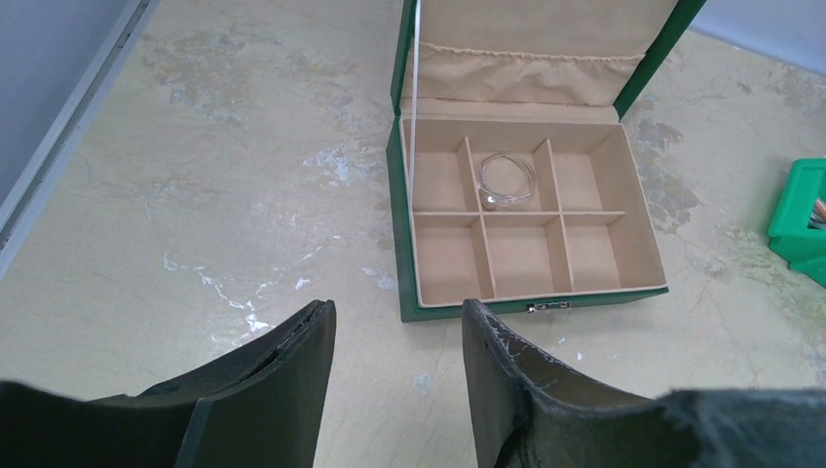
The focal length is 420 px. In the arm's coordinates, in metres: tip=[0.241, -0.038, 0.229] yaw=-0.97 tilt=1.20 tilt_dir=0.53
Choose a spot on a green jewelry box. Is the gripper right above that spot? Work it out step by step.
Green jewelry box: pixel (538, 67)
Going straight down, the gripper lands at: (358, 358)
Offset right in the picture: about 0.134 m
Offset up in the picture: about 0.236 m
Picture right, in the arm's axes = (cos(yaw), sin(yaw)) = (cos(-0.97), sin(-0.97)) = (0.565, -0.825)
Picture up, in the arm's axes = (-sin(yaw), cos(yaw)) = (0.825, 0.565)
Move = offset right * picture right + offset up * picture up = 0.134 * (0.565, -0.825) + 0.236 * (0.825, 0.565) = (0.270, 0.023) m
Target = tip + move = (0.241, -0.038) + (0.270, 0.023) = (0.511, -0.015) m
Length of the move = sqrt(0.270^2 + 0.023^2) = 0.271 m
Lined up (within 0.02 m)? 0.271 >= 0.02, so no
